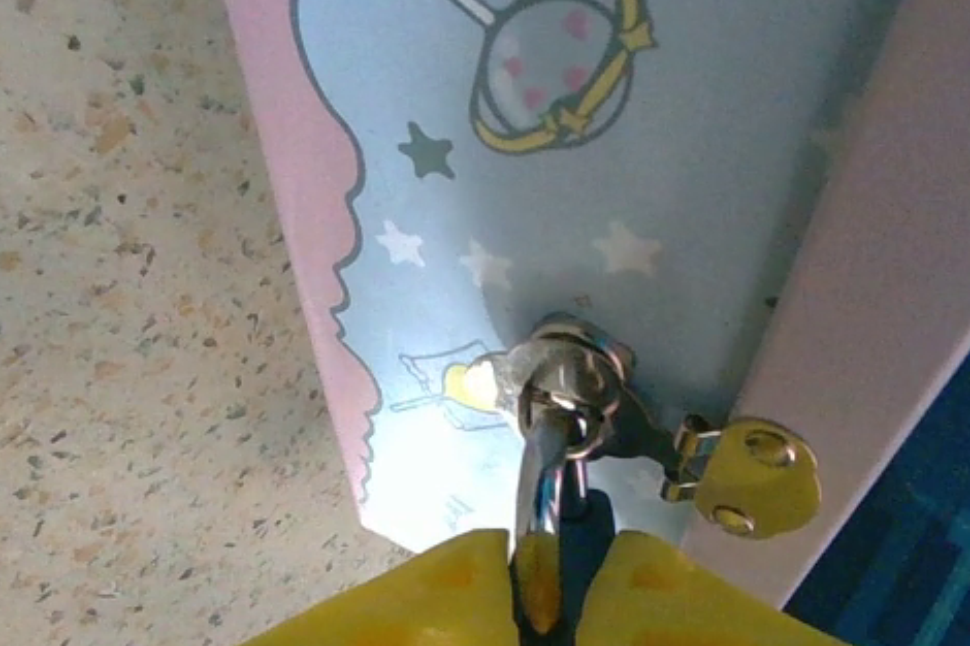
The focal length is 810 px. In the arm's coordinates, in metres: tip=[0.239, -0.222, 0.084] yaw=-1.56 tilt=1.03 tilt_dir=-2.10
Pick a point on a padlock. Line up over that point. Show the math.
Padlock: at (537, 504)
Spot straight below the gripper: (149, 289)
Gap right in the image ≈ 0.003 m
Gap up in the image ≈ 0.011 m, after correcting for the viewing angle (in raw pixels, the point is below the landing spot)
Image right, in the arm's axes = (cos(yaw), sin(yaw)) = (cos(-1.56), sin(-1.56)) = (0.011, -1.000)
Image up, in the arm's axes = (-sin(yaw), cos(yaw)) = (1.000, 0.011)
Move = gap right · image right + gap up · image up = 0.003 · (0.011, -1.000) + 0.011 · (1.000, 0.011) = (0.011, -0.003) m
New position = tip + move = (0.239, -0.222) + (0.011, -0.003) = (0.250, -0.225) m
Length of the move = √(0.011² + (-0.003)²) = 0.011 m
Lined up already (within 0.02 m)? 0.011 < 0.02, so yes
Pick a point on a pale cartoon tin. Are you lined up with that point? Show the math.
Pale cartoon tin: at (560, 65)
Spot straight below the gripper: (149, 289)
Gap right in the image ≈ 0.028 m
Gap up in the image ≈ 0.048 m
Image right, in the arm's axes = (cos(yaw), sin(yaw)) = (cos(-1.56), sin(-1.56)) = (0.011, -1.000)
Image up, in the arm's axes = (-sin(yaw), cos(yaw)) = (1.000, 0.011)
Move = gap right · image right + gap up · image up = 0.028 · (0.011, -1.000) + 0.048 · (1.000, 0.011) = (0.048, -0.027) m
New position = tip + move = (0.239, -0.222) + (0.048, -0.027) = (0.287, -0.249) m
Length of the move = √(0.048² + (-0.027)²) = 0.055 m
Lined up (within 0.02 m)? 0.055 ≥ 0.02, so no
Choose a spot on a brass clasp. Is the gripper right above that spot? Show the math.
Brass clasp: at (754, 477)
Spot straight below the gripper: (149, 289)
Gap right in the image ≈ 0.021 m
Gap up in the image ≈ 0.008 m, after correcting for the viewing angle (in raw pixels, the point is below the landing spot)
Image right, in the arm's axes = (cos(yaw), sin(yaw)) = (cos(-1.56), sin(-1.56)) = (0.011, -1.000)
Image up, in the arm's axes = (-sin(yaw), cos(yaw)) = (1.000, 0.011)
Move = gap right · image right + gap up · image up = 0.021 · (0.011, -1.000) + 0.008 · (1.000, 0.011) = (0.008, -0.021) m
New position = tip + move = (0.239, -0.222) + (0.008, -0.021) = (0.247, -0.243) m
Length of the move = √(0.008² + (-0.021)²) = 0.022 m
Lined up (within 0.02 m)? 0.022 ≥ 0.02, so no
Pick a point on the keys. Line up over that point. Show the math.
Keys: at (576, 368)
Spot straight below the gripper: (149, 289)
Gap right in the image ≈ 0.020 m
Gap up in the image ≈ 0.012 m, after correcting for the viewing angle (in raw pixels, the point is below the landing spot)
Image right, in the arm's axes = (cos(yaw), sin(yaw)) = (cos(-1.56), sin(-1.56)) = (0.011, -1.000)
Image up, in the arm's axes = (-sin(yaw), cos(yaw)) = (1.000, 0.011)
Move = gap right · image right + gap up · image up = 0.020 · (0.011, -1.000) + 0.012 · (1.000, 0.011) = (0.012, -0.020) m
New position = tip + move = (0.239, -0.222) + (0.012, -0.020) = (0.251, -0.242) m
Length of the move = √(0.012² + (-0.020)²) = 0.023 m
Lined up already (within 0.02 m)? 0.023 ≥ 0.02, so no
